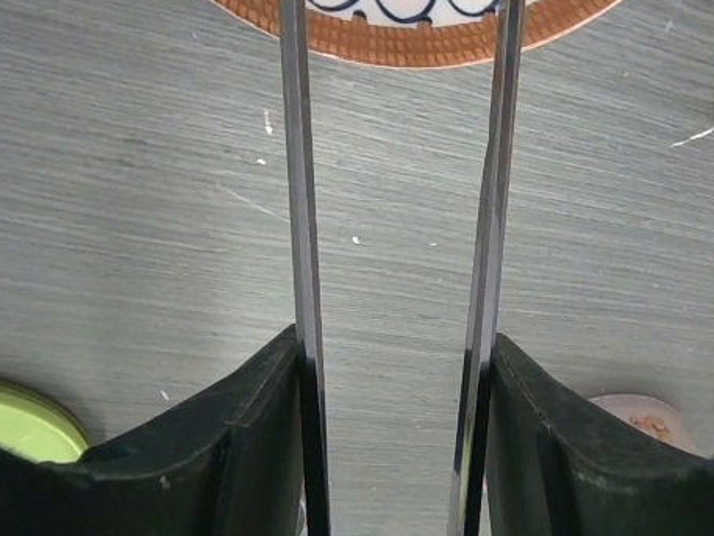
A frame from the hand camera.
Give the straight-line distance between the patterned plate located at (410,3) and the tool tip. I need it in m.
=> about 0.112 m
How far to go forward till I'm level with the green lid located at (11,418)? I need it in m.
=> about 0.049 m
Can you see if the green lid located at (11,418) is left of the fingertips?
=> yes
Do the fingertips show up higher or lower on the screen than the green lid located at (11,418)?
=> higher
